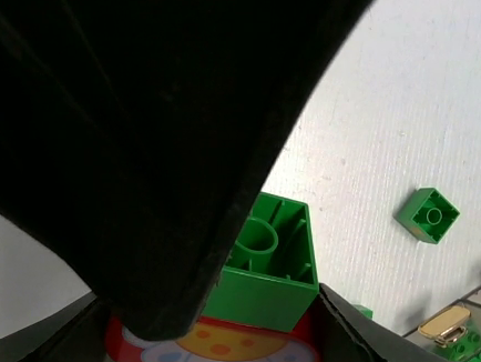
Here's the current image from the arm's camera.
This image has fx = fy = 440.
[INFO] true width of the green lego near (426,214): 0.038 m
